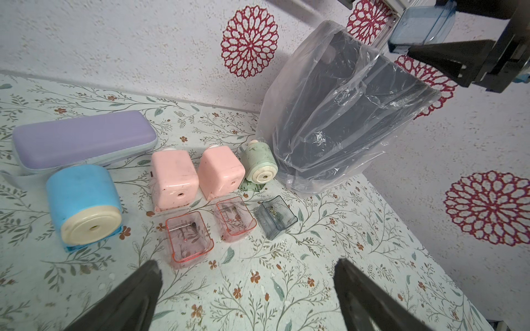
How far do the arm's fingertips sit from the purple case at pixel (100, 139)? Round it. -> 12 in.
